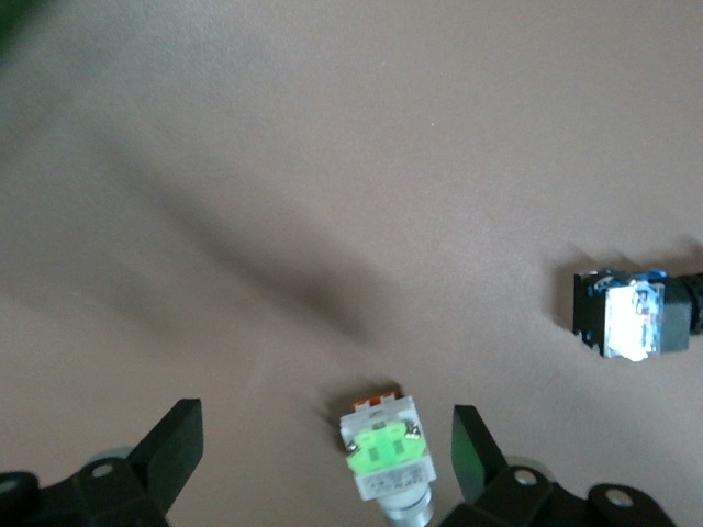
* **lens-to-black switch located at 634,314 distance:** 184 mm
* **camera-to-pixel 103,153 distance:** 186 mm
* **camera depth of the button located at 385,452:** 194 mm
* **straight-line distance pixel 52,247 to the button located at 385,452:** 180 mm
